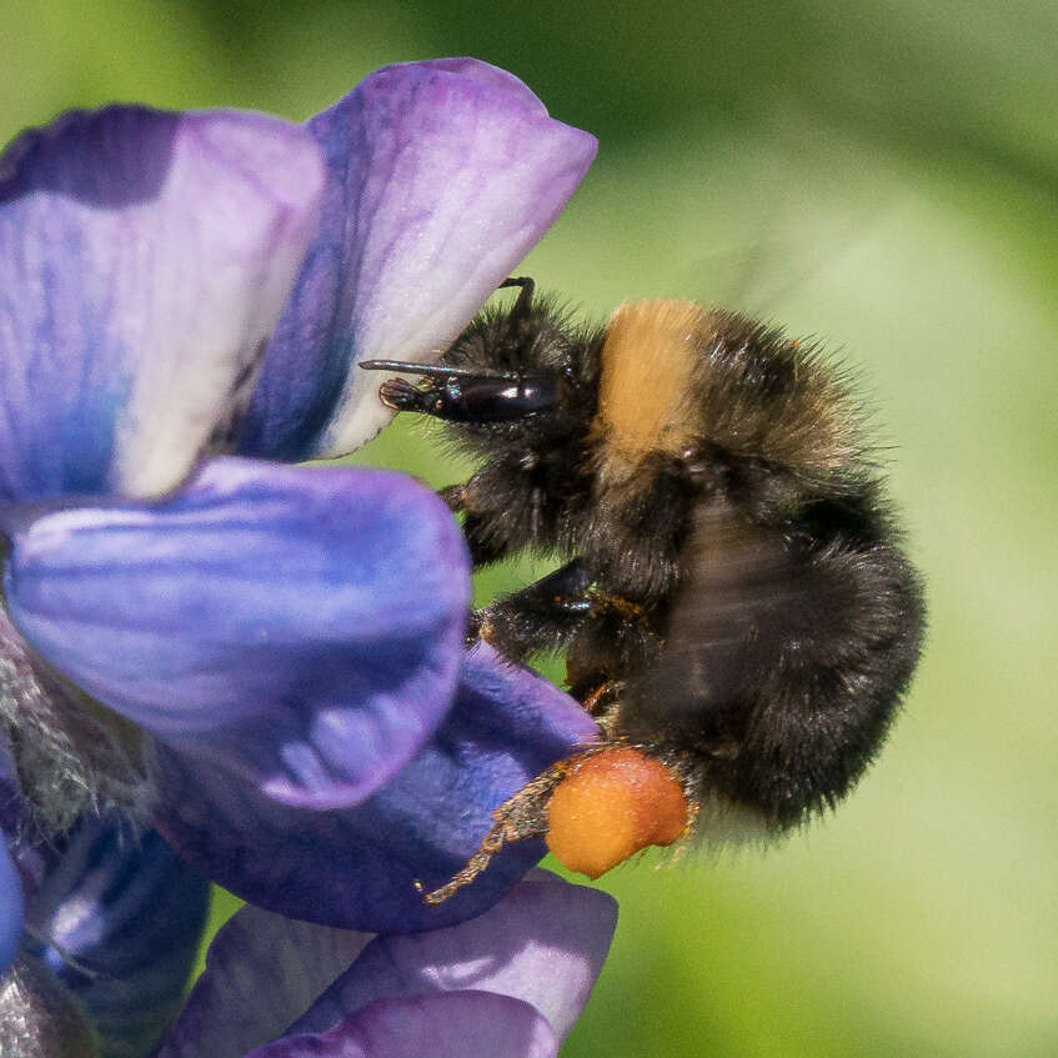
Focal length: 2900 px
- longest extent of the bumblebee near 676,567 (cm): 1.3
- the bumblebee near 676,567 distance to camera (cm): 6.1
